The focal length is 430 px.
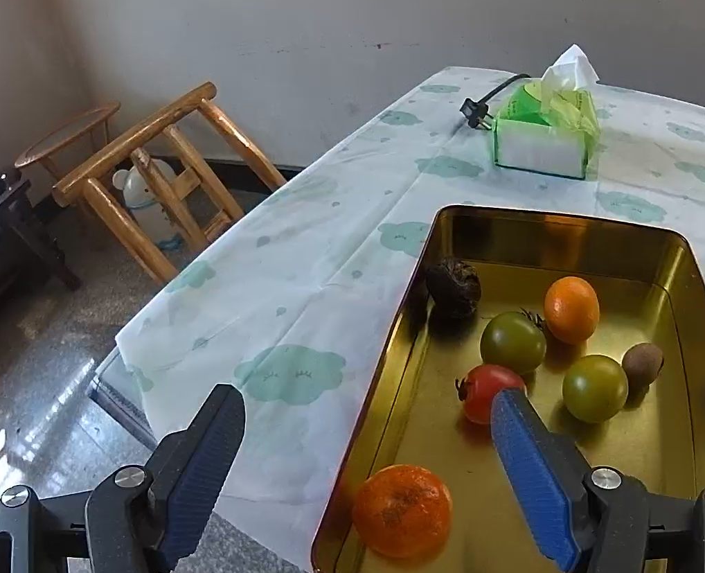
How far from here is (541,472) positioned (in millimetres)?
76

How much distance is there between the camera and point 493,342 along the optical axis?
0.217 m

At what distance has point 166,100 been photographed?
166.4cm

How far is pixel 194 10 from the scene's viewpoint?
1.268 metres

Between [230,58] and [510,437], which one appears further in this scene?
[230,58]

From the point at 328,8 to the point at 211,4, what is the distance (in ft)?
1.643

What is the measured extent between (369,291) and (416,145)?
0.771ft

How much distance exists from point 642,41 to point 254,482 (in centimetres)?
108.7

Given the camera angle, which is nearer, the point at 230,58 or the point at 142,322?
the point at 142,322

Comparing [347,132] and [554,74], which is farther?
[347,132]

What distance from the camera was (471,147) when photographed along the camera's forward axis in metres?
0.438

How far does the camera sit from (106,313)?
4.435ft

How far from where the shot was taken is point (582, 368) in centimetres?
18.9

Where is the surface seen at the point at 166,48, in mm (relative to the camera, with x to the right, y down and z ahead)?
(-785, -986, 1454)

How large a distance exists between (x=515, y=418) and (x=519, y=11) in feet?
3.462

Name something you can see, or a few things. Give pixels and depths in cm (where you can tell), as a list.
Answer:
- red tomato [493, 392]
- green tissue box [546, 132]: 35.4 cm
- black plug [476, 111]: 45.9 cm
- orange [403, 511]: 15.4 cm
- gold tin tray [704, 295]: 18.1 cm

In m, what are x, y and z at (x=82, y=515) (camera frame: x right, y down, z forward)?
(-0.054, 0.045, 0.063)

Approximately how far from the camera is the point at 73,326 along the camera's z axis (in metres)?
1.327
